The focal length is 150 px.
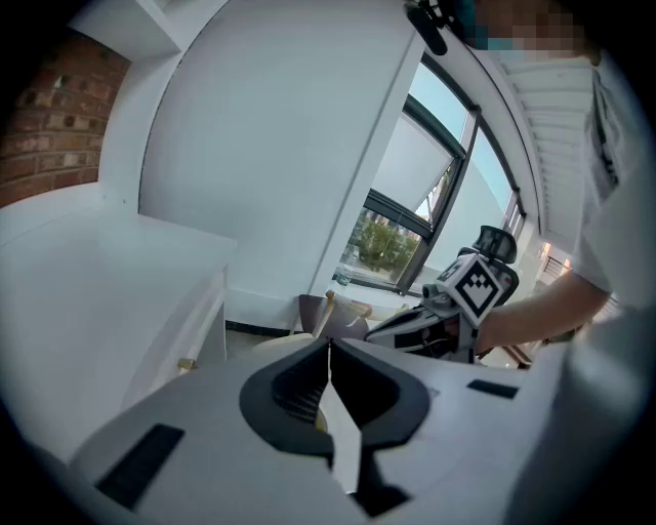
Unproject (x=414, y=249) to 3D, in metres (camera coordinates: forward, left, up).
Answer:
(1.410, -0.846, 0.101)

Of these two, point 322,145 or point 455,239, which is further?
point 455,239

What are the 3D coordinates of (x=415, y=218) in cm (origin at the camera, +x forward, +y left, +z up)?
(117.4, -72.7, 34.4)

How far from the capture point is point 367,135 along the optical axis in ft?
2.09

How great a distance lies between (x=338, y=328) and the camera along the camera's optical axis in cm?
71.1

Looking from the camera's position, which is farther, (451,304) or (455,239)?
(455,239)

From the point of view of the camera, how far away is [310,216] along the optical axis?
740 millimetres

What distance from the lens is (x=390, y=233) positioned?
4.144 feet

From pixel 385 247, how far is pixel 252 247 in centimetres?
106.4

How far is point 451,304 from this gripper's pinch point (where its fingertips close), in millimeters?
157

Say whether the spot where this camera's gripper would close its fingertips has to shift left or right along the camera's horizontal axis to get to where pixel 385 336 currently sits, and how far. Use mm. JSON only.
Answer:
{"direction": "right", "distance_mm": 68}

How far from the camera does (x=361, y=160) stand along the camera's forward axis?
682mm

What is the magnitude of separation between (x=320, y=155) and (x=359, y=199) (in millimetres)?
288

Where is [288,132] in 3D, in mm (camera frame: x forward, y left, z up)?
(561, 178, 565)

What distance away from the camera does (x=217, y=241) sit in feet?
1.19

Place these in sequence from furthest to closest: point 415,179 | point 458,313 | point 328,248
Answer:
point 415,179 → point 328,248 → point 458,313

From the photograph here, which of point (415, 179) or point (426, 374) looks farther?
point (415, 179)

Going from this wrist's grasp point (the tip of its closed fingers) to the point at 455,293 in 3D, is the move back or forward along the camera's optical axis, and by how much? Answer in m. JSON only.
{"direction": "forward", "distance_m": 0.037}

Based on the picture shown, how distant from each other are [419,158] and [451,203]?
515 millimetres

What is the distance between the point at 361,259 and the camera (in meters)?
1.30

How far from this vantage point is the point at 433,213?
1.29 metres

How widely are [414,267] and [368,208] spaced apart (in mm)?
781

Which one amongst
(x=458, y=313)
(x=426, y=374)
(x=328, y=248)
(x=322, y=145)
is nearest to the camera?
(x=426, y=374)

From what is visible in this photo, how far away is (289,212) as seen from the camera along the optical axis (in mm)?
709

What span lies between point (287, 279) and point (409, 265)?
1.21 metres

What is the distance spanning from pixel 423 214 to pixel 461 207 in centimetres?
49.4

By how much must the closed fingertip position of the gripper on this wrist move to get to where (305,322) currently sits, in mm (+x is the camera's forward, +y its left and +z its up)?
(576, 114, -238)
